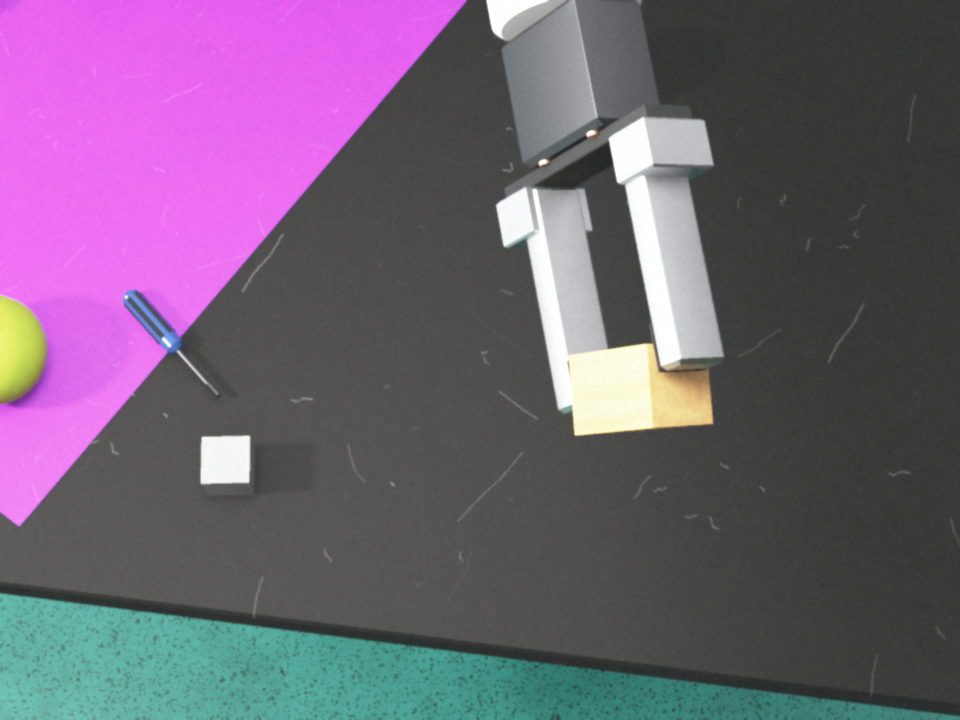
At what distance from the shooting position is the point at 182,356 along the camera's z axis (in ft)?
3.905

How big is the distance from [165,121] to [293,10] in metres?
0.108

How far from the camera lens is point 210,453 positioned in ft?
3.781

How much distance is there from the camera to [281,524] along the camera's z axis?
1167mm

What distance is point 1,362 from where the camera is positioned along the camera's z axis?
114.1 cm

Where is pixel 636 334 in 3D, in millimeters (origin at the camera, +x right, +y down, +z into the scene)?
(93, -15, 1203)

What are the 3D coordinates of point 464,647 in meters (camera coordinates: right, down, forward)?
(-0.009, 0.163, 1.154)

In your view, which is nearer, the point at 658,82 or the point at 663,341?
the point at 663,341

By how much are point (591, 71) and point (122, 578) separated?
1.619 feet

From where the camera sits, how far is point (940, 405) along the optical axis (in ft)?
3.897

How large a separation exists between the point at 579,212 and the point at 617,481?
0.349 metres

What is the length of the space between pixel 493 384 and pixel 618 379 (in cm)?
40.0

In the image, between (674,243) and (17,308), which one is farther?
(17,308)

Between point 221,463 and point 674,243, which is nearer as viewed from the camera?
point 674,243

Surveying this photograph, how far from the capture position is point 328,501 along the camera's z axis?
117.1 cm

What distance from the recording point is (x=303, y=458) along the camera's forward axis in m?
1.179

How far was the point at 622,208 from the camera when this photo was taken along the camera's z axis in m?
1.228
